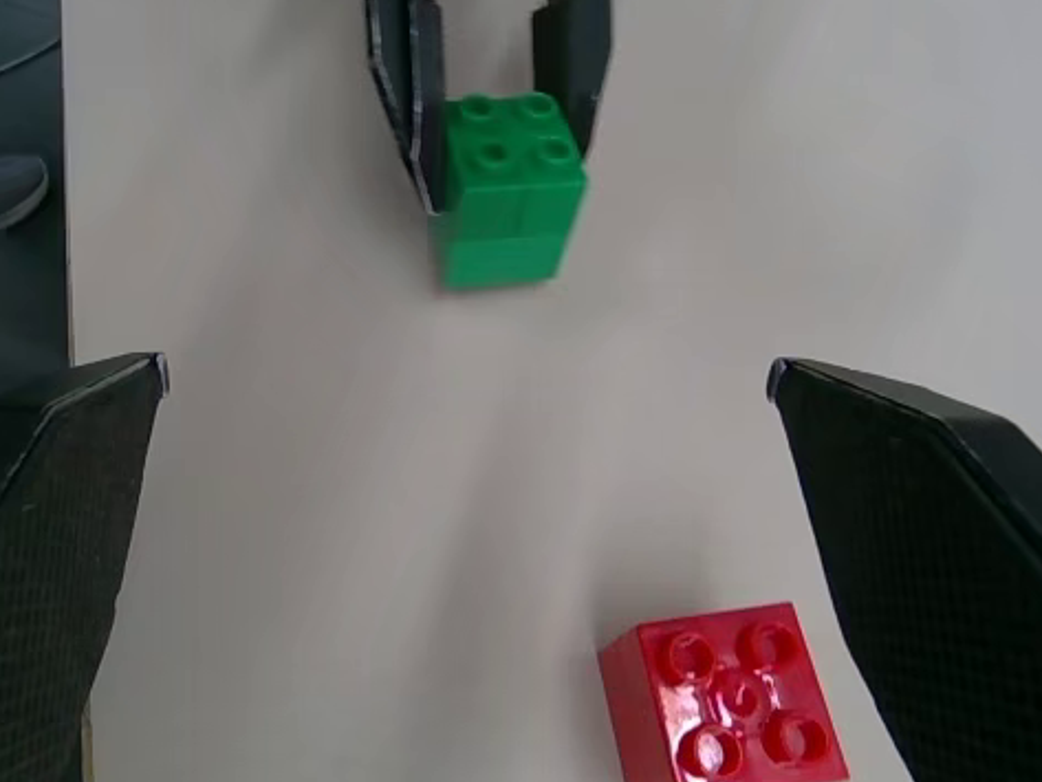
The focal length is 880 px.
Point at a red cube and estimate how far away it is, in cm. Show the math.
Pixel: (719, 710)
Opposite edges: (614, 723), (820, 689)
Apparent size = sqrt((820 - 614)**2 + (723 - 689)**2) = 209 px
True size ~ 4.0 cm
Distance = focal length * true size / apparent size = 880 * 4.0 / 209 = 16.8 cm
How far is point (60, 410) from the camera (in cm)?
7.4
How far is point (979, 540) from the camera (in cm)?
6.6
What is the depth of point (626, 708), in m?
0.17
